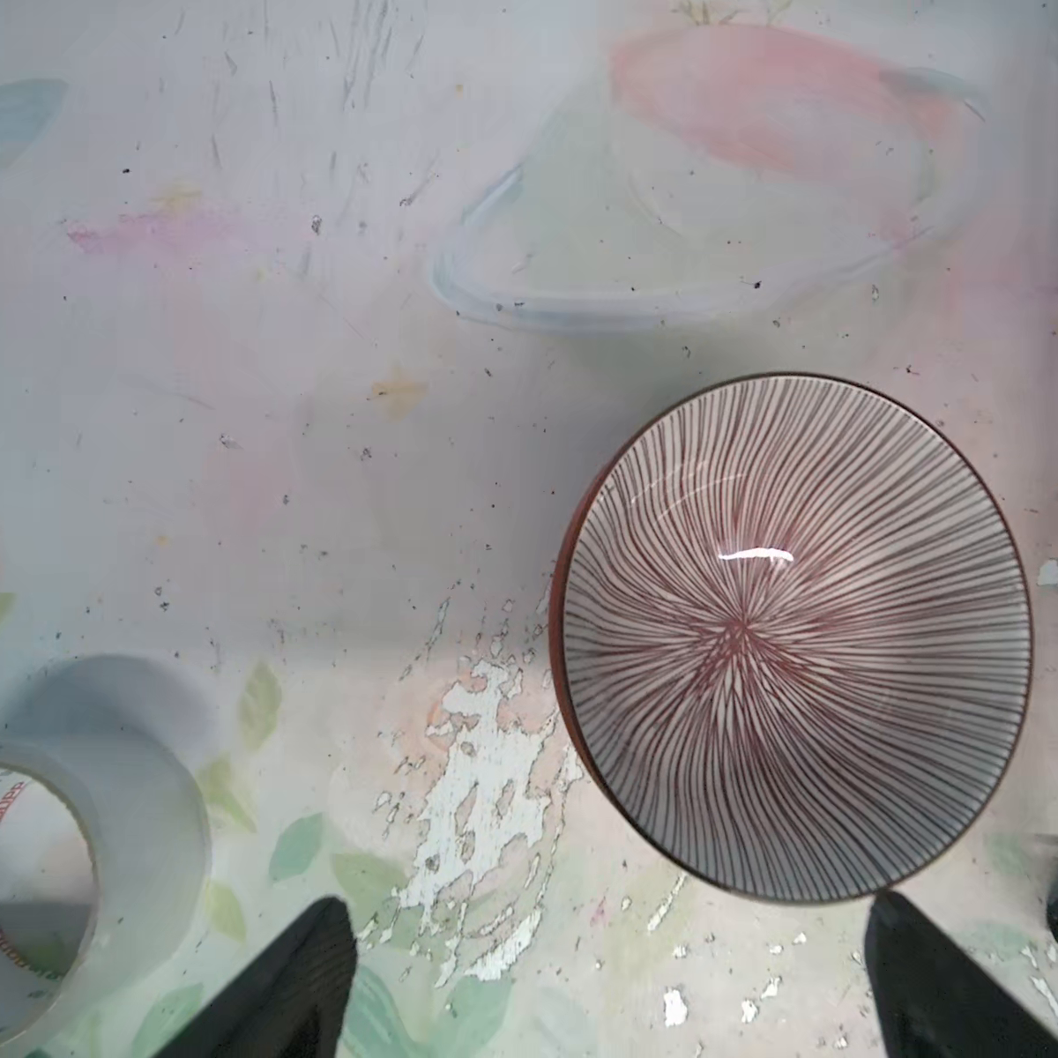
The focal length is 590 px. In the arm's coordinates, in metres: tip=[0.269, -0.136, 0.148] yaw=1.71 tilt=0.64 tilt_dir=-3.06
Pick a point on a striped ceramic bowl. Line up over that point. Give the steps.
Striped ceramic bowl: at (790, 641)
Going straight down, the gripper lands at: (580, 783)
Gap right in the image ≈ 0.063 m
Gap up in the image ≈ 0.047 m
Image right, in the arm's axes = (cos(yaw), sin(yaw)) = (cos(1.71), sin(1.71)) = (-0.139, 0.990)
Image up, in the arm's axes = (-sin(yaw), cos(yaw)) = (-0.990, -0.139)
Move = gap right * image right + gap up * image up = 0.063 * (-0.139, 0.990) + 0.047 * (-0.990, -0.139) = (-0.055, 0.056) m
Goal = tip + move = (0.269, -0.136) + (-0.055, 0.056) = (0.214, -0.080) m
Length of the move = sqrt((-0.055)^2 + 0.056^2) = 0.078 m
Already lined up (within 0.02 m)? 0.078 >= 0.02, so no
